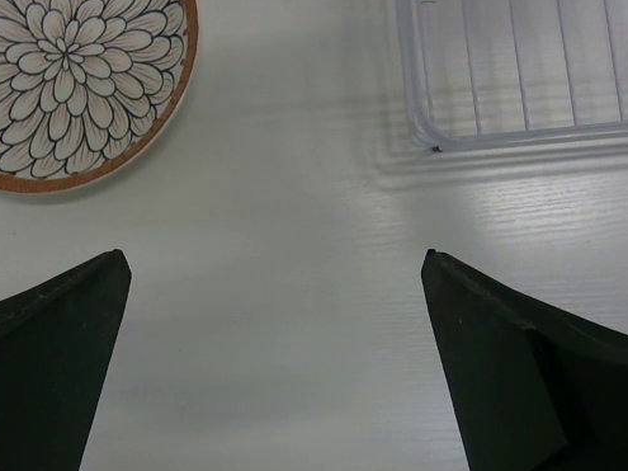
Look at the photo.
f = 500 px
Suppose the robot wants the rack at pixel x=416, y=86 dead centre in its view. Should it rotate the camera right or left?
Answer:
right
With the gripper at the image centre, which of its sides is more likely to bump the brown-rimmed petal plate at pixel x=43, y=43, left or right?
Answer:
left
